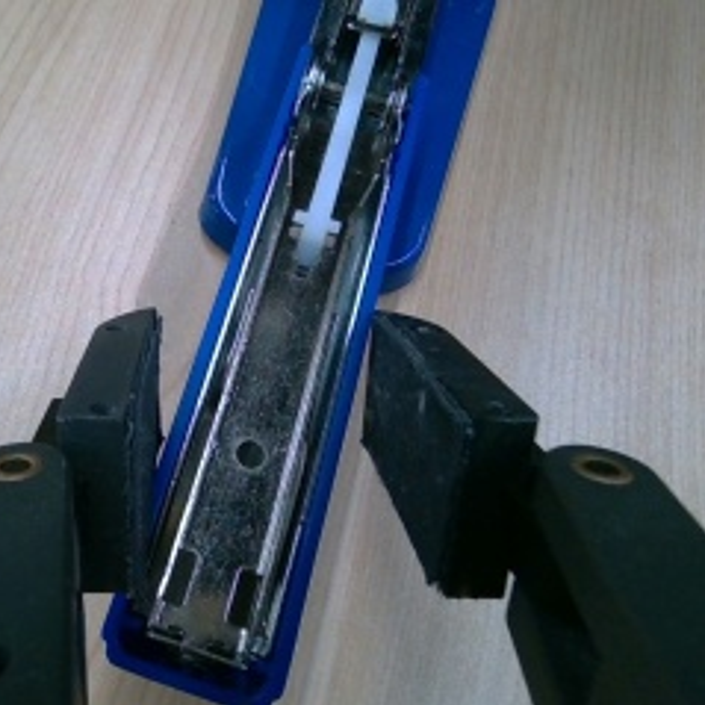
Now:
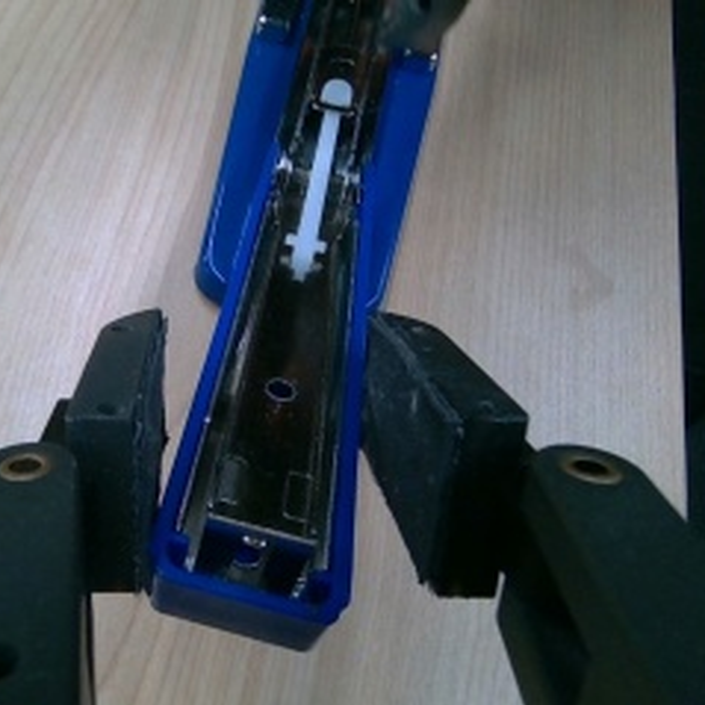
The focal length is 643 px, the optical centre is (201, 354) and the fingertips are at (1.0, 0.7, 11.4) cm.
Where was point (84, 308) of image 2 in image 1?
[69, 249]
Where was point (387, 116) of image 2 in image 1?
[436, 45]
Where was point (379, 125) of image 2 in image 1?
[427, 53]
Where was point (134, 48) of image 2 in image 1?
out of view
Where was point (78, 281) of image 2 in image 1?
[63, 218]
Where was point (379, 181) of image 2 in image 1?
[417, 134]
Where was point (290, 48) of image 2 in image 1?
out of view
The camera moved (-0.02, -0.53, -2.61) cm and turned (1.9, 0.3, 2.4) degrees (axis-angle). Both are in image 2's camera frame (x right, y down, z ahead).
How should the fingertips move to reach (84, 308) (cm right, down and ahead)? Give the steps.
Same point in image 1: (69, 249)
Lens distortion: small
With the camera's turn undone = (69, 249) rotated by (-1.9, -0.3, -2.4) degrees = (62, 276)
Parallax in y = 276 - 308 = -32 px
Pixels from centre = 276 - 354 = -78 px
Depth = (focal length · move down - pixels from centre · move ahead) / parallax = (643 · (-0.53) - (-78) · (-2.61)) / (-32) = (-340.79 - 203.58) / (-32) = -544.37 / (-32) = 17.0 cm
Right of the camera = (x - centre x) · depth / focal length = (84 - 201) · 17.0 / 643 = -3.1 cm
Down from the camera = (y - centre y) · depth / focal length = (308 - 354) · 17.0 / 643 = -1.2 cm
From the fingertips = (right, down, depth) - fingertips = (-3.1, -1.2, 17.0) - (1.0, 0.7, 11.4) = (-4.1, -1.9, 5.6) cm
Between the fingers? no
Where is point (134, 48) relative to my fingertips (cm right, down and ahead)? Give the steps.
Same point in image 1: out of view, so can't triangulate
Depth by eye ≈ 20.4 cm
Right of the camera = (x - centre x) · depth / focal length = (134 - 201) · 20.4 / 643 = -2.1 cm
Down from the camera = (y - centre y) · depth / focal length = (48 - 354) · 20.4 / 643 = -9.7 cm
From the fingertips = (right, down, depth) - fingertips = (-2.1, -9.7, 20.4) - (1.0, 0.7, 11.4) = (-3.1, -10.4, 9.0) cm
Between the fingers? no
